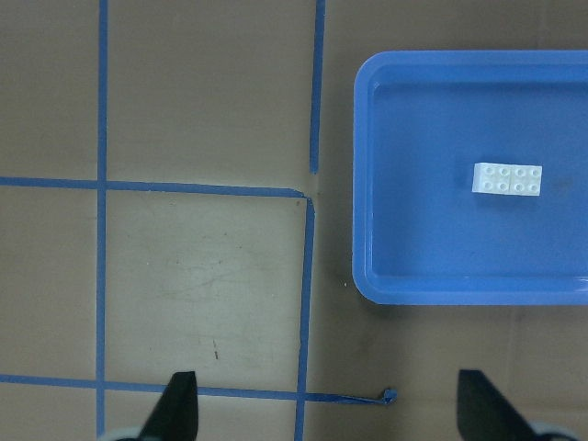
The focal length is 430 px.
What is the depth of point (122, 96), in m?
0.48
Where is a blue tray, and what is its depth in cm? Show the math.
Position in the image: (435, 243)
Edge pixels: (470, 51), (470, 303)
Apparent span = 303 − 51 = 252 px
Physical span ≈ 26.2 cm
Distance = focal length × physical span ÷ apparent span = 430 × 26.2 ÷ 252 = 44.7 cm
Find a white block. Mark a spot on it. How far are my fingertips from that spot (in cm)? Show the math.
Where the fingertips would meet: at (329, 375), depth ≈ 16.0 cm
White block: at (515, 179), depth ≈ 45.4 cm
Forward = object depth − fingertip depth = 45.4 − 16.0 = 29.4 cm
Right of the fingertips ≈ 22.1 cm
Down from the fingertips ≈ -10.3 cm
Straight-line distance = √(forward² + right² + down²) = √(29.4² + 22.1² + (-10.3)²) = 38.2 cm
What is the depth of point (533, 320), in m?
0.49
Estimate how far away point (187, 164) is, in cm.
48.4
